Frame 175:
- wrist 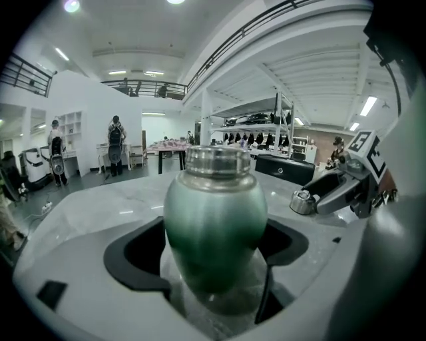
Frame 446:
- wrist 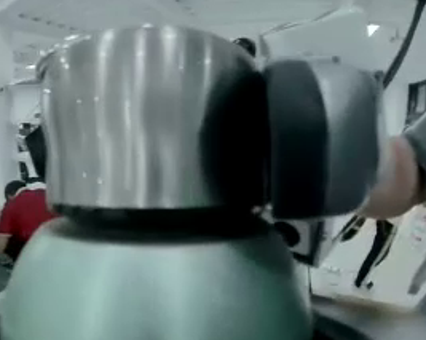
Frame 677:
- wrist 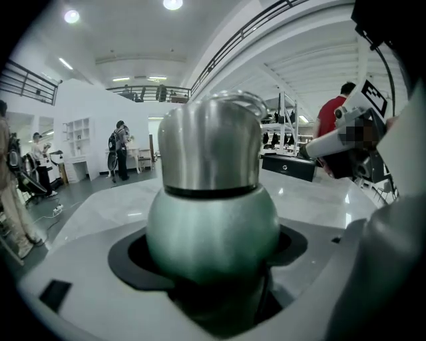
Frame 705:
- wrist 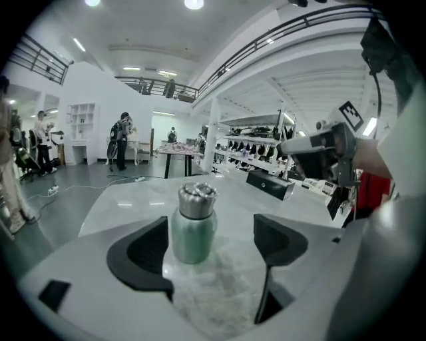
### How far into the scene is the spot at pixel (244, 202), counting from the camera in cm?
I'd say 38.1 centimeters.

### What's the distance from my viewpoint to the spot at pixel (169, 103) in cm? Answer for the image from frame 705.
That's 433.8 centimeters.

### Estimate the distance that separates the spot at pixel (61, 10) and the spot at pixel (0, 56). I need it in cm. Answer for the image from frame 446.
I get 117.1 centimeters.

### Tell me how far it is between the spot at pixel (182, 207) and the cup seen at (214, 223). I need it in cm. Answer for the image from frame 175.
Approximately 2.6 centimeters.

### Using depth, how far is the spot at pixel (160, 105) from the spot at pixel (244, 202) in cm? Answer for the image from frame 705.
572.2 centimeters

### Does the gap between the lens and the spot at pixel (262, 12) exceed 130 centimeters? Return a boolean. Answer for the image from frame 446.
true

